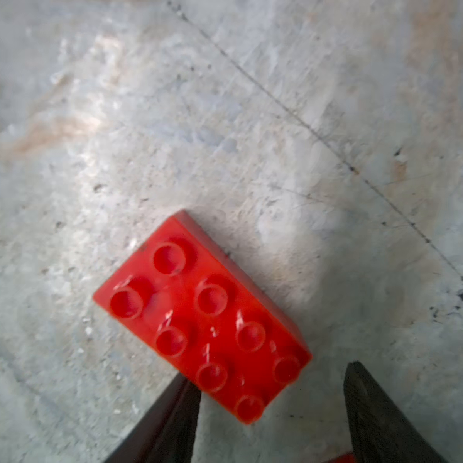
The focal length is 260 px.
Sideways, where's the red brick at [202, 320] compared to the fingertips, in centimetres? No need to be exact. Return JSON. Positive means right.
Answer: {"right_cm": -2}
